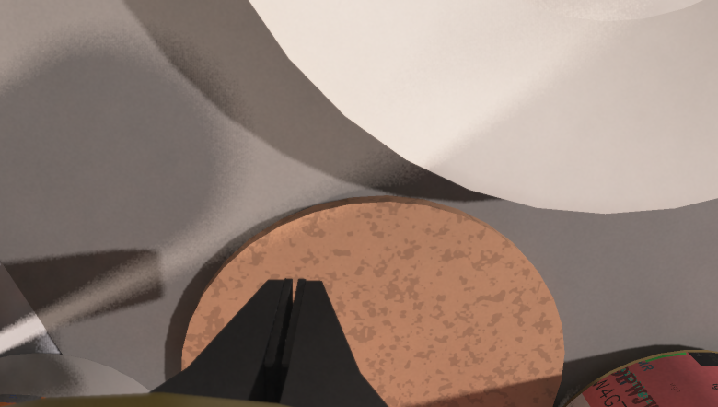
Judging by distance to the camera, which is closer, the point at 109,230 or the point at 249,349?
the point at 249,349

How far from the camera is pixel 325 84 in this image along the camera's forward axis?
0.10 meters

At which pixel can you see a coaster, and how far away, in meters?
(411, 308), 0.136 meters

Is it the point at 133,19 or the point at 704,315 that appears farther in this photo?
the point at 704,315

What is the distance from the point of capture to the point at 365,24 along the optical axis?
0.10 m

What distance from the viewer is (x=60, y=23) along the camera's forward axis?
0.11 meters

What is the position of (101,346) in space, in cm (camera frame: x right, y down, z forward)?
(-6.3, 3.5, 13.8)

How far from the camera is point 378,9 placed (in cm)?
10.2

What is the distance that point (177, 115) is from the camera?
119 mm

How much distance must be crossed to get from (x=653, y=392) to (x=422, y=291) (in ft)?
0.20

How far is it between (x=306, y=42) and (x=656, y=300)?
0.359ft

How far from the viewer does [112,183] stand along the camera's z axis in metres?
0.12

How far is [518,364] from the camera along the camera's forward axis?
0.14 m

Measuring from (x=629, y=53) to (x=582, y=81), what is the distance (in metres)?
0.01

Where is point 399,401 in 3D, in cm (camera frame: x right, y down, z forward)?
(1.0, 5.1, 14.6)

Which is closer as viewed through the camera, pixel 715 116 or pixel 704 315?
pixel 715 116

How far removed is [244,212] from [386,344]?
0.05 m

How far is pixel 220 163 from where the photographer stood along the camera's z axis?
0.405ft
